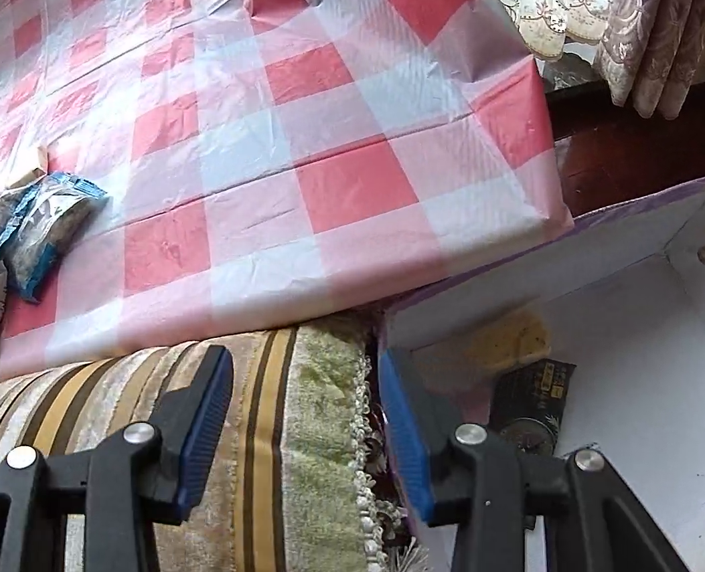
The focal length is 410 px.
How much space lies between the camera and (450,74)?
0.235 m

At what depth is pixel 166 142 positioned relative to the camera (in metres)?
0.255

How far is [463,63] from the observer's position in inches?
8.97

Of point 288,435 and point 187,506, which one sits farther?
point 288,435

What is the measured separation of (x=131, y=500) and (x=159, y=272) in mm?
171

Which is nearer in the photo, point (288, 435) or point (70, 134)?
point (288, 435)

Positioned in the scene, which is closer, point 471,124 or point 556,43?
point 471,124

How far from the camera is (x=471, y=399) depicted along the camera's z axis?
0.947ft

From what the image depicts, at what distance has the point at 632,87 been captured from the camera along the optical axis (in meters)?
0.819

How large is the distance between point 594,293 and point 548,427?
0.122m

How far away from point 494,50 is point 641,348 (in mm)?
263

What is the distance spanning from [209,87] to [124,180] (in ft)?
0.323

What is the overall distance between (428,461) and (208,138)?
24.4cm

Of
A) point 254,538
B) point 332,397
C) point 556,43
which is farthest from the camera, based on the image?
point 556,43

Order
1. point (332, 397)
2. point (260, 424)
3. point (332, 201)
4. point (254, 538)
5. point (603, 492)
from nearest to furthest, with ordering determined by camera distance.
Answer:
point (603, 492), point (254, 538), point (260, 424), point (332, 397), point (332, 201)

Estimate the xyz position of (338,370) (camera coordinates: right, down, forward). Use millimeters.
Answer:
(-6, 38, 182)

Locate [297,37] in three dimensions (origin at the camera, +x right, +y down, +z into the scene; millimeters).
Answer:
(-40, -198, 285)

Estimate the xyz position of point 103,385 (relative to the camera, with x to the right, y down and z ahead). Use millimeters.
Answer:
(-101, 43, 145)

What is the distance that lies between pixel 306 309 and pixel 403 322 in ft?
0.235

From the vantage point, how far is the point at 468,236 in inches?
7.66

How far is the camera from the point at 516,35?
207 millimetres

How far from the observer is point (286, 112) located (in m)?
0.248

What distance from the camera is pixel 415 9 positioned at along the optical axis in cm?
23.3
